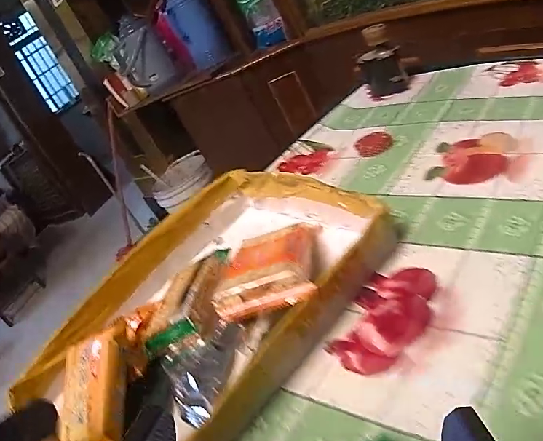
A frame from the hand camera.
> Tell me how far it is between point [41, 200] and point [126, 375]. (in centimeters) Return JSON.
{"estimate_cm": 411.4}
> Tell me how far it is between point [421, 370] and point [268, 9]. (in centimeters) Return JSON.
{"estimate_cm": 141.7}
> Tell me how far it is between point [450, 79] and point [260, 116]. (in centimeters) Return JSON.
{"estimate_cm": 104.3}
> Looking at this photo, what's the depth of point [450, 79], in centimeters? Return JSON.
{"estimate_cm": 52.4}
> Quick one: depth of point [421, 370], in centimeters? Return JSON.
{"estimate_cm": 22.2}
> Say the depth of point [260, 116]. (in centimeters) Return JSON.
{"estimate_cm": 151.7}
